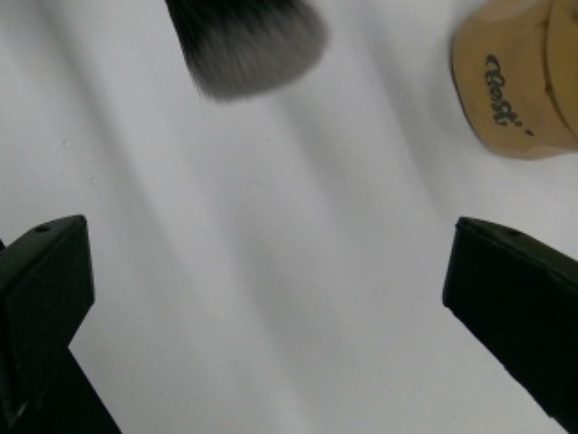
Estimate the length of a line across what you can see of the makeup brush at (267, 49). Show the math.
Physical span ≈ 7.0 cm
Endpoints: (183, 49), (322, 49)
Apparent span = 322 - 183 = 139 px
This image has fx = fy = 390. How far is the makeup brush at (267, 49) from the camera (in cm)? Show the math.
Distance = focal length × physical span / apparent span = 390 × 7.0 / 139 = 19.6 cm
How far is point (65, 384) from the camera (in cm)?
21.7
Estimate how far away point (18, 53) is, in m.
0.189
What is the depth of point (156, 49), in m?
0.193
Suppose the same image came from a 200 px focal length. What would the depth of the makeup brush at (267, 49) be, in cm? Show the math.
Distance = focal length × physical span / apparent span = 200 × 7.0 / 139 = 10.1 cm
